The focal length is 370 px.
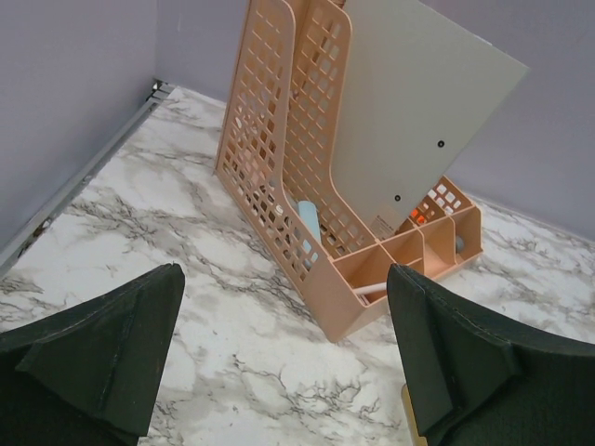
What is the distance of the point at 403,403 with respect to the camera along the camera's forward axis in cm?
41.3

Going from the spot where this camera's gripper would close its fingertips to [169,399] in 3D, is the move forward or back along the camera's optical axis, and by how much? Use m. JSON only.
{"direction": "forward", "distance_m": 0.190}

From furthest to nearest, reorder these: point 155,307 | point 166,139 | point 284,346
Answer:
point 166,139
point 284,346
point 155,307

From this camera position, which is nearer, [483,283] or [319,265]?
[319,265]

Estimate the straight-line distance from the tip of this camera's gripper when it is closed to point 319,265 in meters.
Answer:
0.27

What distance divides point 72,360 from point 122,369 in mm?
24

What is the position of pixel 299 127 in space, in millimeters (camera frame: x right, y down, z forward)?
(-1, -139, 506)

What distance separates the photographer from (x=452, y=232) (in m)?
0.54

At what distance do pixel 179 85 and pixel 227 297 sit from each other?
0.48m

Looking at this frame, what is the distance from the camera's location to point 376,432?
15.04 inches

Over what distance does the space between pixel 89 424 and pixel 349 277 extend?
0.41 metres

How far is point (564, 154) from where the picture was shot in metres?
0.71

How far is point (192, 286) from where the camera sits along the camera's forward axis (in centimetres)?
42.5

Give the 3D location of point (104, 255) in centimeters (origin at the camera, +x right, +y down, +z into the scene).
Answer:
(-22.4, 3.1, 41.4)

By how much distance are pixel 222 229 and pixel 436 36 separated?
0.35 metres

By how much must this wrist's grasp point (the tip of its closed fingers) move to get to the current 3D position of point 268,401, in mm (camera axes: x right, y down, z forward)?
(-26, 158, 218)

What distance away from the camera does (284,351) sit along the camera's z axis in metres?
0.41

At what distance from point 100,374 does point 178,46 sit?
0.70 metres

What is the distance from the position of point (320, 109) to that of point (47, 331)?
1.409 ft

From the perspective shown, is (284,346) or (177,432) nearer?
(177,432)

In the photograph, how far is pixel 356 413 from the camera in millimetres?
388

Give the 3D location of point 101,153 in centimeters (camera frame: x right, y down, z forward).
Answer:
(-29.6, -11.0, 53.8)

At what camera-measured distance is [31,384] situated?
0.213 ft

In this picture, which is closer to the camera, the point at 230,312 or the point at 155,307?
the point at 155,307

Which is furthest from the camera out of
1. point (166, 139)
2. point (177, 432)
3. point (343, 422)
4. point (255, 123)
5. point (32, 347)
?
point (166, 139)

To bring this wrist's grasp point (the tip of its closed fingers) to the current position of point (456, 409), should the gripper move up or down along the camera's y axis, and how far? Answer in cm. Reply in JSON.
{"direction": "down", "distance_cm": 2.4}

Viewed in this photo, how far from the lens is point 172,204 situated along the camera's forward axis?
1.626 feet
